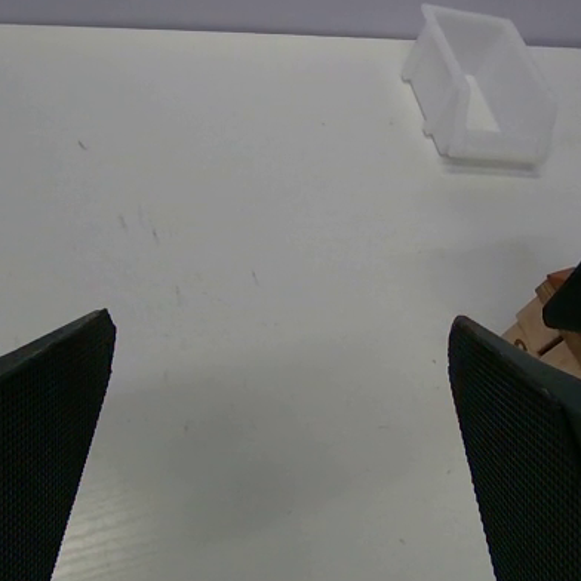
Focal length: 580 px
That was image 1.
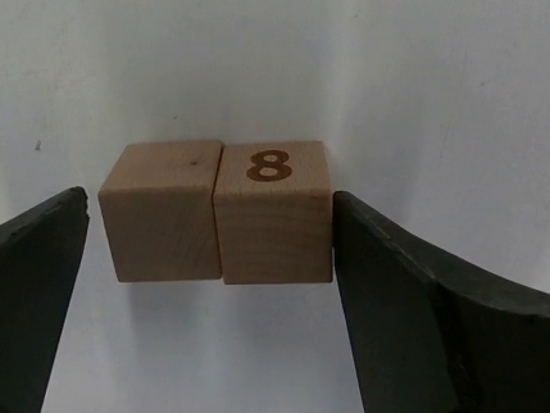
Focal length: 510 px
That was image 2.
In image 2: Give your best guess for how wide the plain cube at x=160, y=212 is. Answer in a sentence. A grasp on the plain cube at x=160, y=212 requires a jaw opening of about 3.0 cm.
